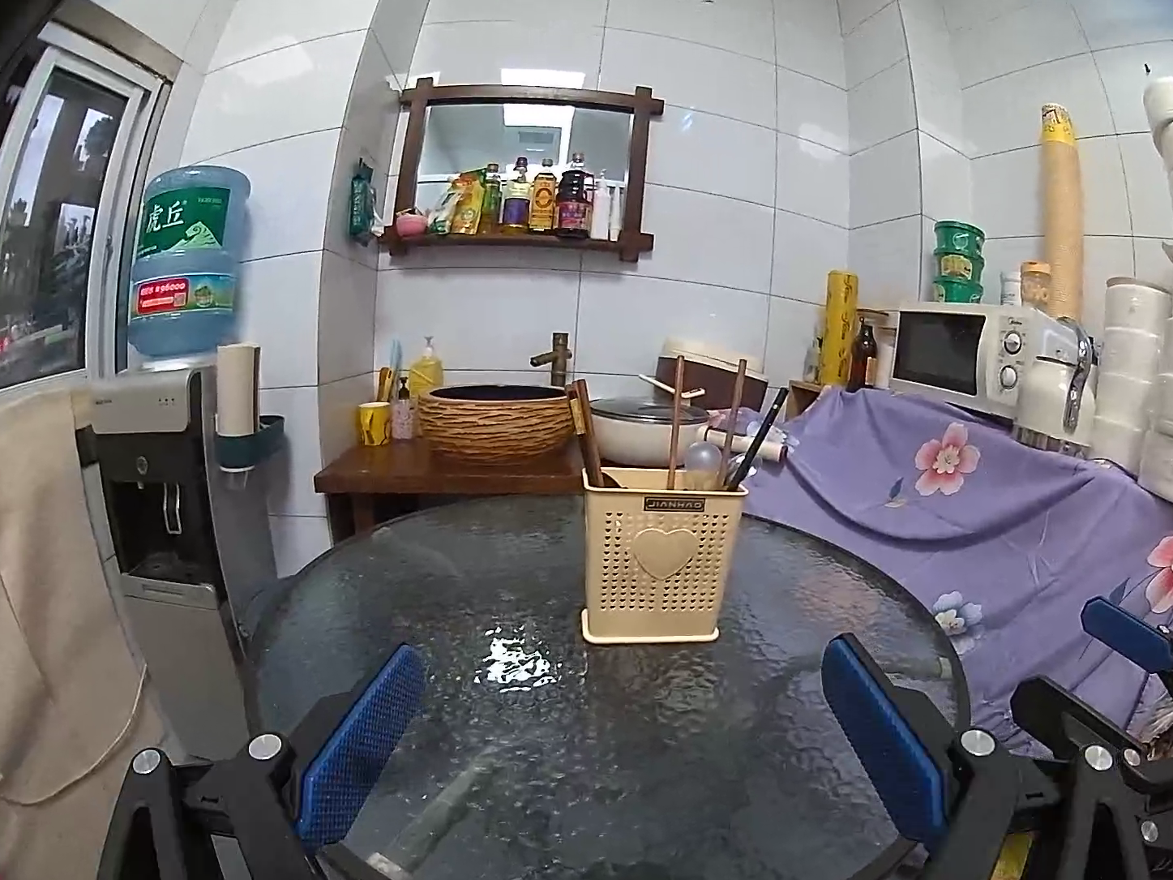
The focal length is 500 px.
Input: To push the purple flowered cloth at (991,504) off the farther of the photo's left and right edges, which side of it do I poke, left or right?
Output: Right
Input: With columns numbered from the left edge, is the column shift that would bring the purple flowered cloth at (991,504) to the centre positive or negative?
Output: Negative
